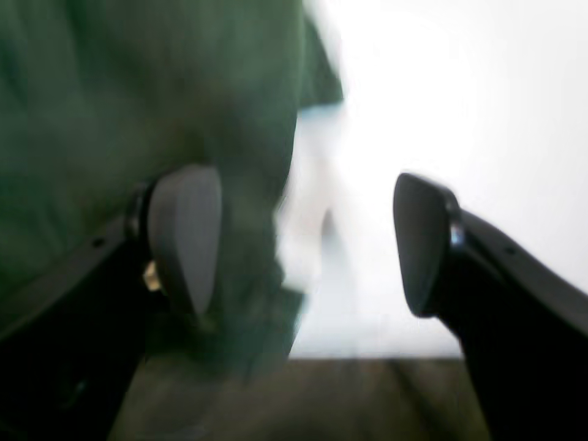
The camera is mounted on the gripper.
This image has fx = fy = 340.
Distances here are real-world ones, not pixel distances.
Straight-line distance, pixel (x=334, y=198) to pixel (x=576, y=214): 20 cm.
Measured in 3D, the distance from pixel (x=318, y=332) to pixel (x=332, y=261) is 5 cm.
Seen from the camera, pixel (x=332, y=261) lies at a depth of 23 cm.
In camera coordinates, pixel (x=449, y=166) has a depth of 23 cm.
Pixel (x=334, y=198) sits 22 cm from the camera.
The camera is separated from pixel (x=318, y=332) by 24 cm.
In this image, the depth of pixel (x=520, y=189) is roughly 25 cm.
